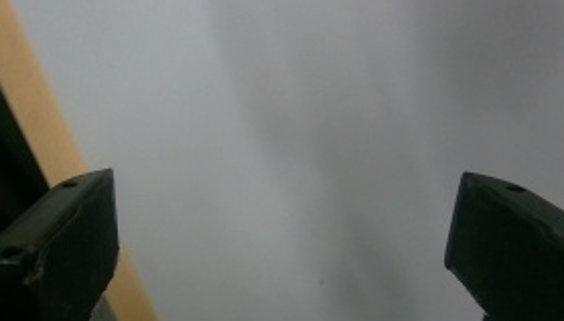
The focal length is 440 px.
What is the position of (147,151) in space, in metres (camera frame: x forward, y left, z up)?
(0.187, 0.059, 0.004)

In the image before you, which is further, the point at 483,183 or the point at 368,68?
the point at 368,68

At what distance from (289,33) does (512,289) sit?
12.4 cm

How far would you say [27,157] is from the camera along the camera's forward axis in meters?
0.26

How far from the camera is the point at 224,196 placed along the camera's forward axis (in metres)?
0.19

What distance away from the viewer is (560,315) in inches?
2.80

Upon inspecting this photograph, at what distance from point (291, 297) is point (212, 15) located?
125mm

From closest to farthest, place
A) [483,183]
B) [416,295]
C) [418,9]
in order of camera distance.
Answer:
[483,183] → [418,9] → [416,295]

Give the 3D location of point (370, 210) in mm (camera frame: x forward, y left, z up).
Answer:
(187, -36, -21)

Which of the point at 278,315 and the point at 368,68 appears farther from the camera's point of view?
the point at 278,315

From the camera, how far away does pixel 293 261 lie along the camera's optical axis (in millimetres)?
193

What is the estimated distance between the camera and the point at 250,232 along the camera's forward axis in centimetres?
19.1

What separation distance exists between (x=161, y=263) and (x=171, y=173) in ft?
0.14

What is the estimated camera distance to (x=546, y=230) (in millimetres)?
75

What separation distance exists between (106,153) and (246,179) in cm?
6.3

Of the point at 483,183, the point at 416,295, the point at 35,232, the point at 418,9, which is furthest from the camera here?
the point at 416,295

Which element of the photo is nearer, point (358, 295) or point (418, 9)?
point (418, 9)

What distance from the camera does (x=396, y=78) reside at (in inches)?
6.95

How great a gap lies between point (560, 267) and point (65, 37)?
7.26 inches

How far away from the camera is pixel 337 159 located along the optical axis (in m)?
0.18

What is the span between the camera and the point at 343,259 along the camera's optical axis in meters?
0.19

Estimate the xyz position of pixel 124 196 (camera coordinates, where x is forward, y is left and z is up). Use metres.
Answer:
(0.191, 0.070, -0.016)
